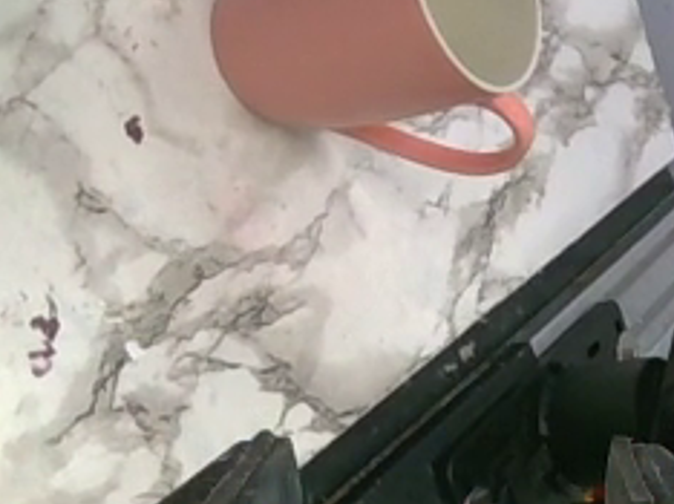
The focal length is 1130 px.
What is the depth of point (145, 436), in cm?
37.8
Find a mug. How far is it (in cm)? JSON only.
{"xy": [393, 10], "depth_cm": 36.8}
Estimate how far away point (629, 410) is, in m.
0.535
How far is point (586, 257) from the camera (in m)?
0.655
